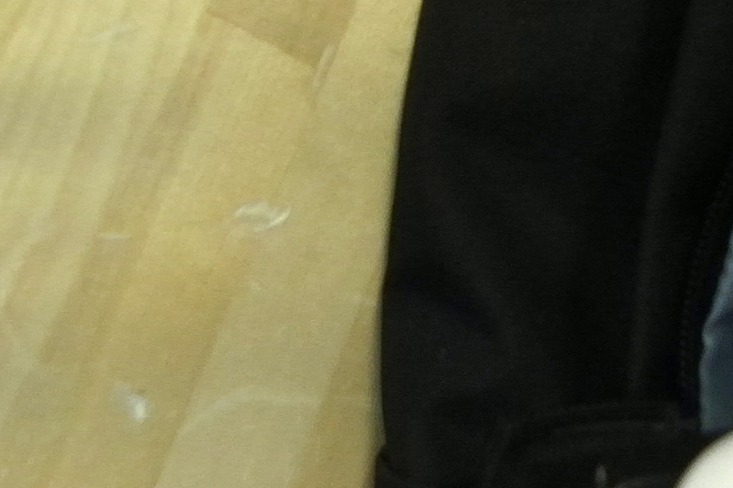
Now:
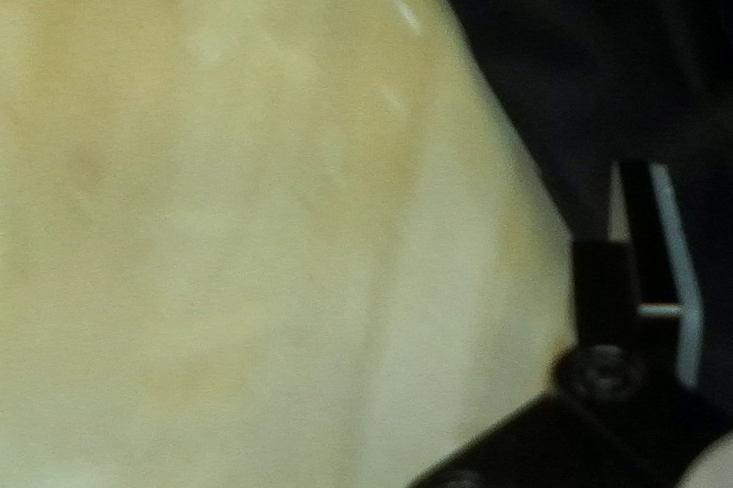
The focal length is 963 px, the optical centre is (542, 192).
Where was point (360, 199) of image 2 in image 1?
out of view
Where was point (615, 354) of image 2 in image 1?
on the gripper
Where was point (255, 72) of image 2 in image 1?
out of view
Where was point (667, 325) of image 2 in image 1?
on the gripper
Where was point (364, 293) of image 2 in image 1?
out of view
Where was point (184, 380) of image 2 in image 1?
out of view
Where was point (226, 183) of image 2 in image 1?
out of view
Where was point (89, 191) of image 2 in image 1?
out of view
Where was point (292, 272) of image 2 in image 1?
out of view
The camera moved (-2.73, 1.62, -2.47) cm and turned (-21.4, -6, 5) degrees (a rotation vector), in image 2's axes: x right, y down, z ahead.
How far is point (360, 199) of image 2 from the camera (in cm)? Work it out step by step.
Same point in image 1: out of view, so can't triangulate
Estimated depth ≈ 23.1 cm
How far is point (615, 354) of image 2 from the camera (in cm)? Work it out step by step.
Same point in image 1: it moves with the camera, so can't triangulate
Estimated depth ≈ 11.7 cm
